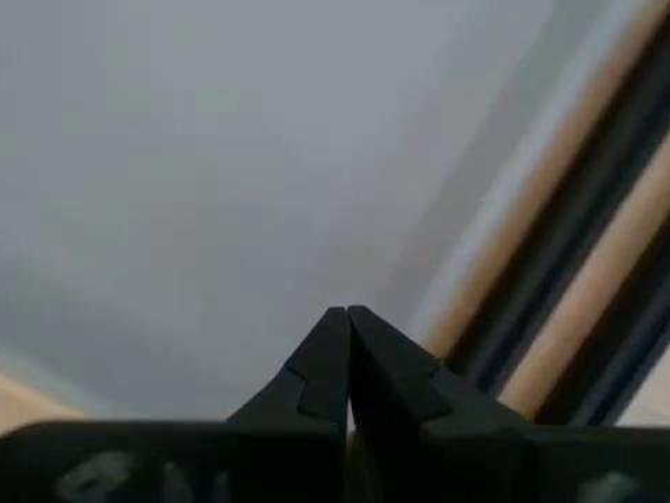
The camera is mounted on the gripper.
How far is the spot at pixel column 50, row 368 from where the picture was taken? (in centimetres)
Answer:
The camera sees the spot at pixel column 50, row 368 at a depth of 19.5 centimetres.
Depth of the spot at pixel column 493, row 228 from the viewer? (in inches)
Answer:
From the viewpoint of this photo, the spot at pixel column 493, row 228 is 8.1 inches away.
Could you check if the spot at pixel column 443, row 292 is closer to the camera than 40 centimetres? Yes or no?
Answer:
yes
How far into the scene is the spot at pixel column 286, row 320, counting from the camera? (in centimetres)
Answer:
From the viewpoint of this photo, the spot at pixel column 286, row 320 is 20.3 centimetres away.
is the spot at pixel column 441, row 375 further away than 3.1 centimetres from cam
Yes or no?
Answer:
yes
